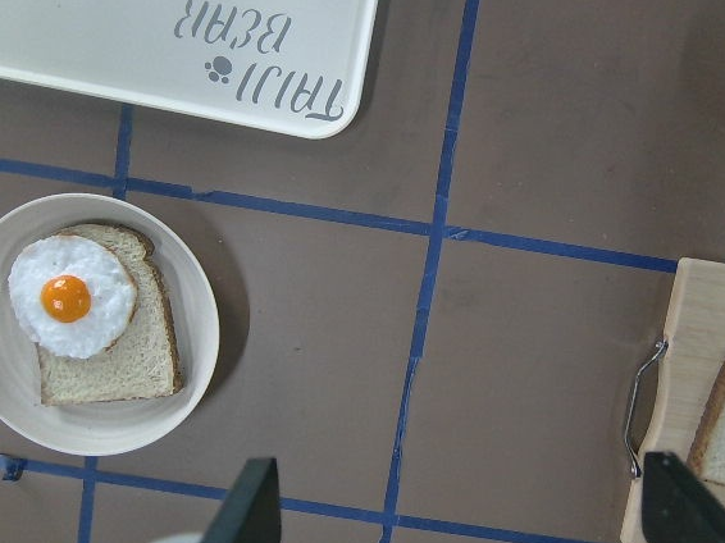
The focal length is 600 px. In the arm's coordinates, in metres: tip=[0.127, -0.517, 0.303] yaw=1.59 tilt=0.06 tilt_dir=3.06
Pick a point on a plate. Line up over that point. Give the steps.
Plate: pixel (95, 429)
Going straight down, the gripper lands at: (427, 308)
Offset right in the picture ≈ -0.261 m
Offset up in the picture ≈ -0.088 m
Picture right, in the arm's axes = (cos(yaw), sin(yaw)) = (cos(1.59), sin(1.59)) = (-0.019, 1.000)
Picture up, in the arm's axes = (-sin(yaw), cos(yaw)) = (-1.000, -0.019)
Move = offset right × picture right + offset up × picture up = -0.261 × (-0.019, 1.000) + (-0.088) × (-1.000, -0.019) = (0.093, -0.259) m
New position = tip + move = (0.127, -0.517) + (0.093, -0.259) = (0.220, -0.776) m
Distance to move = √(0.093² + (-0.259)²) = 0.275 m
Lined up to begin with (within 0.02 m)? 0.275 ≥ 0.02, so no
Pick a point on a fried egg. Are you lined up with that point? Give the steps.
Fried egg: pixel (72, 292)
Going straight down, the gripper lands at: (427, 308)
Offset right in the picture ≈ -0.260 m
Offset up in the picture ≈ 0.021 m
Picture right, in the arm's axes = (cos(yaw), sin(yaw)) = (cos(1.59), sin(1.59)) = (-0.019, 1.000)
Picture up, in the arm's axes = (-sin(yaw), cos(yaw)) = (-1.000, -0.019)
Move = offset right × picture right + offset up × picture up = -0.260 × (-0.019, 1.000) + 0.021 × (-1.000, -0.019) = (-0.016, -0.260) m
New position = tip + move = (0.127, -0.517) + (-0.016, -0.260) = (0.111, -0.777) m
Distance to move = √((-0.016)² + (-0.260)²) = 0.260 m
Lined up (within 0.02 m)? 0.260 ≥ 0.02, so no
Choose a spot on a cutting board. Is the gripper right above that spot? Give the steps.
Cutting board: pixel (719, 299)
Going straight down, the gripper lands at: (427, 308)
Offset right in the picture ≈ 0.220 m
Offset up in the picture ≈ 0.004 m
Picture right, in the arm's axes = (cos(yaw), sin(yaw)) = (cos(1.59), sin(1.59)) = (-0.019, 1.000)
Picture up, in the arm's axes = (-sin(yaw), cos(yaw)) = (-1.000, -0.019)
Move = offset right × picture right + offset up × picture up = 0.220 × (-0.019, 1.000) + 0.004 × (-1.000, -0.019) = (-0.008, 0.220) m
New position = tip + move = (0.127, -0.517) + (-0.008, 0.220) = (0.119, -0.297) m
Distance to move = √((-0.008)² + 0.220²) = 0.220 m
Lined up (within 0.02 m)? 0.220 ≥ 0.02, so no
